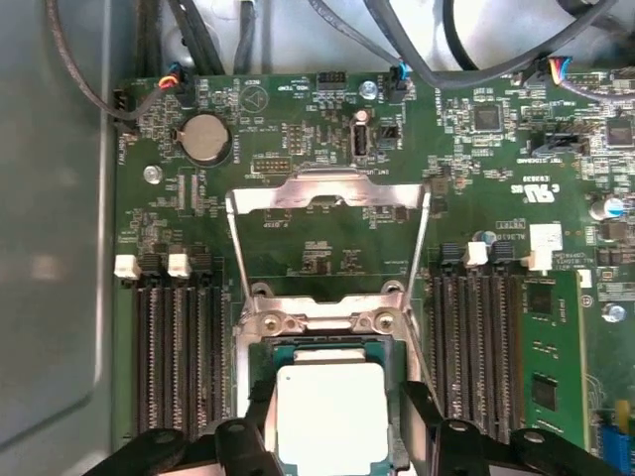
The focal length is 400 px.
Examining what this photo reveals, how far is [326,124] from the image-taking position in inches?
6.76

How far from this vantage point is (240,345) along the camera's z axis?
6.39 inches

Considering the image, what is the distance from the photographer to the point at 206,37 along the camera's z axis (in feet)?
0.608

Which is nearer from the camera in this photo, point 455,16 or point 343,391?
point 343,391

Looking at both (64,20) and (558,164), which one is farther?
(558,164)

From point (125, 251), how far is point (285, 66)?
113 millimetres

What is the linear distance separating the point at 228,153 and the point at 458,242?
10.6 cm

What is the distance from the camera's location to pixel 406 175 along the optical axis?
170mm

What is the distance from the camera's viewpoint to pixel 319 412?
0.146 meters

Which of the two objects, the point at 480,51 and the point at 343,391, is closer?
the point at 343,391

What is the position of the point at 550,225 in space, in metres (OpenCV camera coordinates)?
(0.101, -0.007, 0.167)

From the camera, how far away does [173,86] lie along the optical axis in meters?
0.157

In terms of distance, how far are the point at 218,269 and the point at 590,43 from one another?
0.203 meters

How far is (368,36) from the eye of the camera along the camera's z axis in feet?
0.615

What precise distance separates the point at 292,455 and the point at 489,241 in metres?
0.112

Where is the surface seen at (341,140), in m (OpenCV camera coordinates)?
(0.012, -0.044, 0.171)

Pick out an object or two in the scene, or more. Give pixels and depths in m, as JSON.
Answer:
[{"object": "socket", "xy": [318, 320], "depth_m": 0.161}, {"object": "cover plate", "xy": [326, 190], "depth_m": 0.164}, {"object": "green circuit board", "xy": [326, 253], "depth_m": 0.167}, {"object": "coin battery", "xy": [203, 136], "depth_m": 0.166}]

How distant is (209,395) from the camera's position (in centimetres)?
16.1
